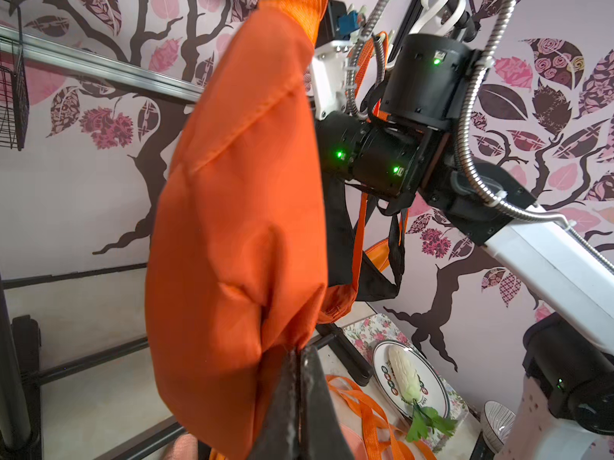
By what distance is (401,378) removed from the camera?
2.125 feet

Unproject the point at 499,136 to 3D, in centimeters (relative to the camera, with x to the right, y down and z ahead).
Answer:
(49.9, -23.0, 68.4)

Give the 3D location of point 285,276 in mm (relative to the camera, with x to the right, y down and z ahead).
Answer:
(-7, 14, 83)

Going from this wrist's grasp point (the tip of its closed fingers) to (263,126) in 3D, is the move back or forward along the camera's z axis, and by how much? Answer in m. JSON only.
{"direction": "back", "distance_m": 0.033}

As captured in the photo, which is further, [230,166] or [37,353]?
[37,353]

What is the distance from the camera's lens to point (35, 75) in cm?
37.2

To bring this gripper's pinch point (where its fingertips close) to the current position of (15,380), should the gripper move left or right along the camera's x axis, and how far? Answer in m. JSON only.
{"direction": "left", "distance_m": 0.294}

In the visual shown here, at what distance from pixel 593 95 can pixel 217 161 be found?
2.804 ft

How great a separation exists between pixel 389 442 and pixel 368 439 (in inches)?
1.84

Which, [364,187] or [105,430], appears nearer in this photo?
[364,187]

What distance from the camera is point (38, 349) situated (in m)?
0.398

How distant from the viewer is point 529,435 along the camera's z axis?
1.141 ft

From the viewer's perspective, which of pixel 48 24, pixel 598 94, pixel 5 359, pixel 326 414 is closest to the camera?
pixel 326 414

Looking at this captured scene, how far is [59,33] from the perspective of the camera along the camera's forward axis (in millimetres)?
364

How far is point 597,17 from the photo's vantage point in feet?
1.827

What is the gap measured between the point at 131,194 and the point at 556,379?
2.501 ft

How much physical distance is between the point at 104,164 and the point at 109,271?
0.240 meters

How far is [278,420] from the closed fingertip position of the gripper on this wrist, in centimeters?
3.3

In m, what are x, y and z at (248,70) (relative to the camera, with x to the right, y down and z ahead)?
(-0.015, -0.038, 0.064)

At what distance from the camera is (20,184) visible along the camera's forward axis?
0.435 metres

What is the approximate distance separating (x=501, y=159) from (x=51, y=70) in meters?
0.959

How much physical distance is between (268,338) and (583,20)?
0.908m

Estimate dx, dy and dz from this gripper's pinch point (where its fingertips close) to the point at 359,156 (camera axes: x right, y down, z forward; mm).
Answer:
(54, -114, 150)

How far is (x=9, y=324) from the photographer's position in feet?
0.739

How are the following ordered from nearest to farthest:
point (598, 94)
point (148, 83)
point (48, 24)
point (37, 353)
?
point (48, 24), point (37, 353), point (148, 83), point (598, 94)

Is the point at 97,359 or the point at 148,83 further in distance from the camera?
the point at 148,83

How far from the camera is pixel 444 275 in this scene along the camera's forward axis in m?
0.796
